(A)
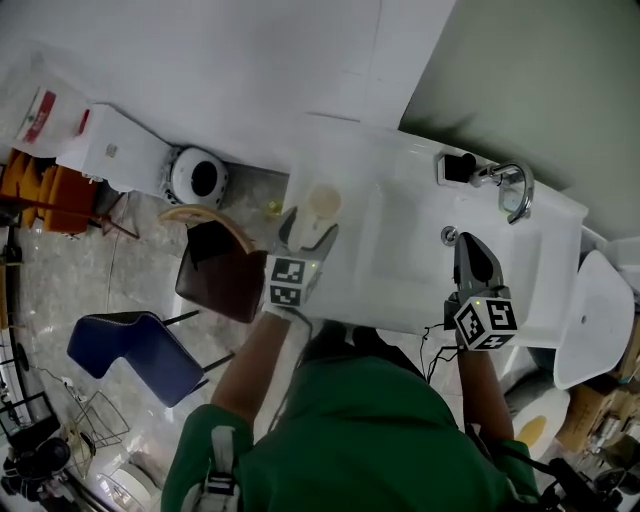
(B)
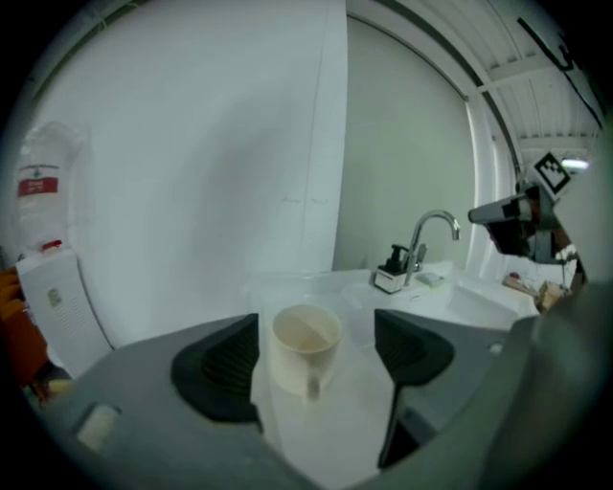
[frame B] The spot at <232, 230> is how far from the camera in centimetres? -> ~33.8 centimetres
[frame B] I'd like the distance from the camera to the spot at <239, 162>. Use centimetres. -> ~31.4 centimetres
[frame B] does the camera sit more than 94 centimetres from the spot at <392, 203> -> nope
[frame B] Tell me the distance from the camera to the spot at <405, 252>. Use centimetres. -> ~41.0 centimetres
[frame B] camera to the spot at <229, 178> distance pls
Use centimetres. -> ~31.5 centimetres
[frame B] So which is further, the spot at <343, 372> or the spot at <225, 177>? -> the spot at <225, 177>
